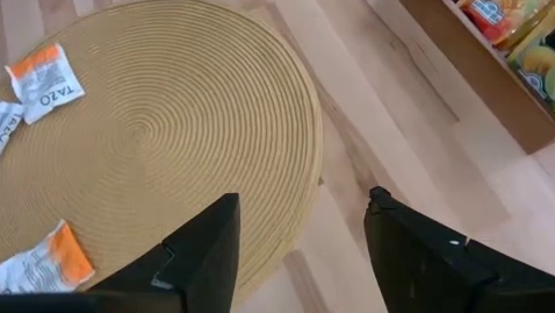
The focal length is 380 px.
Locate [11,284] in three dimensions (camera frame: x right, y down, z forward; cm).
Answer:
(-22.5, 10.8, 31.6)

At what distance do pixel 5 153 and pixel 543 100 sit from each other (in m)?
0.501

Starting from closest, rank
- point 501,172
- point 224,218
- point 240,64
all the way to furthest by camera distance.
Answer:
point 224,218, point 501,172, point 240,64

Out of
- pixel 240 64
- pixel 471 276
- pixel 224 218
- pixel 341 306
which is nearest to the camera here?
pixel 471 276

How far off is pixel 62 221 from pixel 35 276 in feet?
0.160

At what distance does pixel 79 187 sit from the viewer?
35.2 centimetres

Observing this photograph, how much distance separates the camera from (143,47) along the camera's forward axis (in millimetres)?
415

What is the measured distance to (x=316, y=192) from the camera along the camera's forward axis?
0.340 m

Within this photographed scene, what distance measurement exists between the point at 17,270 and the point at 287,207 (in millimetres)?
237

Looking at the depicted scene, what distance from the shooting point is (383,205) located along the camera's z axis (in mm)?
97

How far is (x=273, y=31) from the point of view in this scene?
1.355 feet

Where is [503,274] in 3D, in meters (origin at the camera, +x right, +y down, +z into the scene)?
(0.037, 0.019, 0.063)

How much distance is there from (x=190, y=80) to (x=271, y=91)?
0.086 m

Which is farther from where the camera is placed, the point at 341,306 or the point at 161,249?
the point at 341,306

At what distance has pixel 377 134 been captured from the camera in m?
0.359

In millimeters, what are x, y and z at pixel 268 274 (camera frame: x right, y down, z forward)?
(-7, 97, 314)

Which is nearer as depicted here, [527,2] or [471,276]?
[471,276]

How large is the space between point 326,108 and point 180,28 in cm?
19.2

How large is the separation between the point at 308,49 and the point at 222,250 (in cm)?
35.1

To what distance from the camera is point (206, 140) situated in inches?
14.35

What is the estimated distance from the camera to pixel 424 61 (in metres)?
0.388

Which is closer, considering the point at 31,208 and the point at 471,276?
the point at 471,276

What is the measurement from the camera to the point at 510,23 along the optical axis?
1.078 ft
